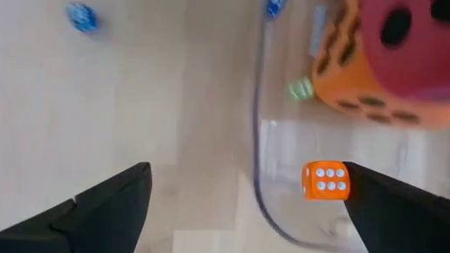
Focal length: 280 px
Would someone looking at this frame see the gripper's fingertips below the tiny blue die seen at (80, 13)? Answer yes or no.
yes
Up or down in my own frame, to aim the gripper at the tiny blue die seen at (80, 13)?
up
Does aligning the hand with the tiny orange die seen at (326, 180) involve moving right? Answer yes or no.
yes
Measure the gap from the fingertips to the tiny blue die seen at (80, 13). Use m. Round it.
approximately 0.17 metres
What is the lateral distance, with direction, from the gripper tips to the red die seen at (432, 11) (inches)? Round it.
right by 3 inches
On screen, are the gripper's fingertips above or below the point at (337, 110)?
below
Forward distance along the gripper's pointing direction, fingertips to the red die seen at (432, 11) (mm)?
approximately 31 millimetres
